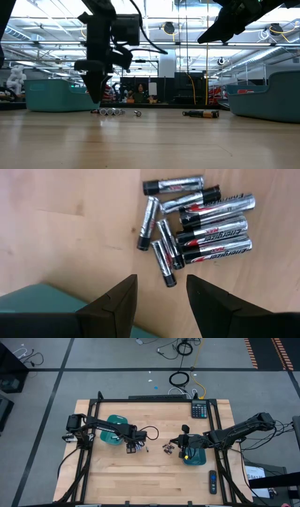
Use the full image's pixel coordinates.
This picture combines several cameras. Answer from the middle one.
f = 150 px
Is the silver batteries at (x=196, y=224) positioned less than 10cm from the arm's fingertips? Return a boolean. True
